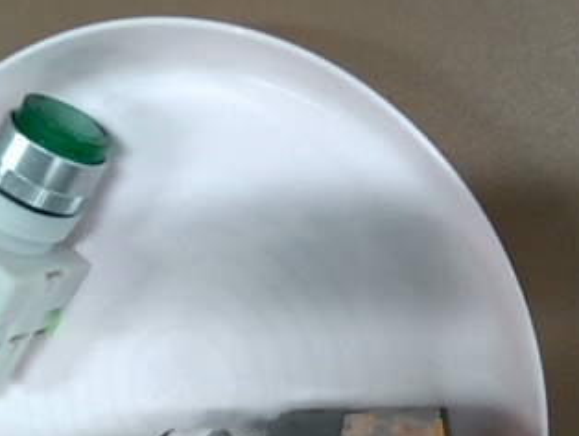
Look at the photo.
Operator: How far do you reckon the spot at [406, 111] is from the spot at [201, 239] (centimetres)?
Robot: 6 cm
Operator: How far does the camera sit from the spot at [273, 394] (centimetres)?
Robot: 18 cm
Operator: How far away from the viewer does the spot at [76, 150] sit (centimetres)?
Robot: 17 cm
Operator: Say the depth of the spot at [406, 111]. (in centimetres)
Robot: 17 cm
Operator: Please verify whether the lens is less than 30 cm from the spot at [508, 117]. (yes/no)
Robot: yes
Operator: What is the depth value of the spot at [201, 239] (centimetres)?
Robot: 19 cm
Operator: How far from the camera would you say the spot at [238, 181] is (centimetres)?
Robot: 18 cm
